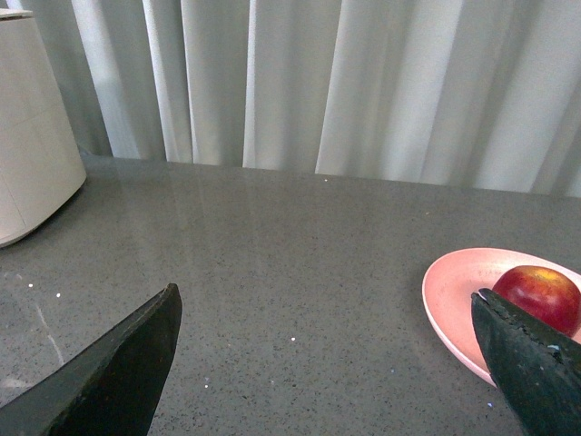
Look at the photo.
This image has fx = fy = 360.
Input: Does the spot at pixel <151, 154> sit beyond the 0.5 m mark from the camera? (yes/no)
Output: Yes
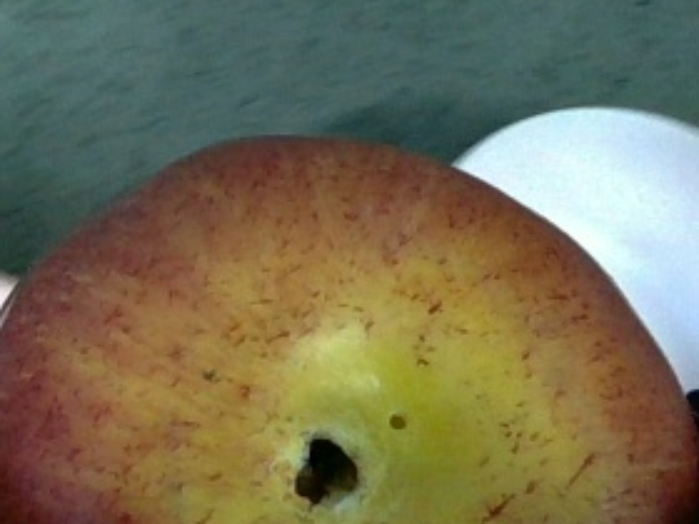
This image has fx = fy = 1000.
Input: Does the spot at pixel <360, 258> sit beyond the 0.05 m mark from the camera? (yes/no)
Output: Yes
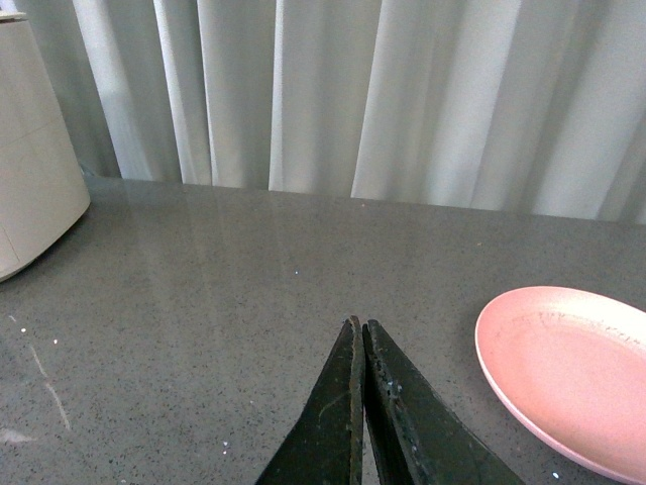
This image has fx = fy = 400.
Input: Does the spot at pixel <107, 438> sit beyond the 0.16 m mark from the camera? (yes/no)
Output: Yes
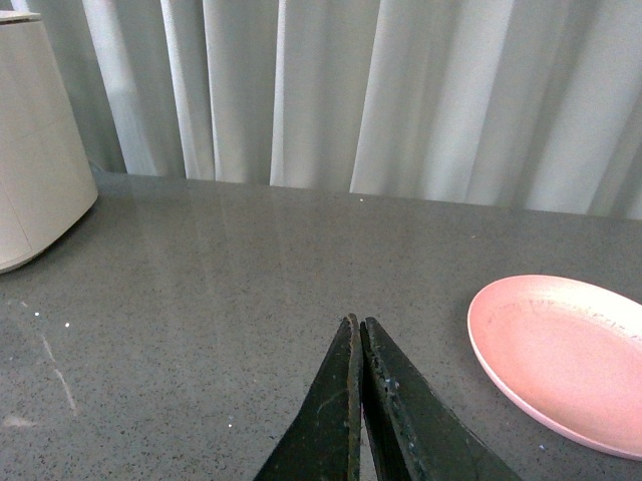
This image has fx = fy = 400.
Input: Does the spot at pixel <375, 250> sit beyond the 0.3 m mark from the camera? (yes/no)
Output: Yes
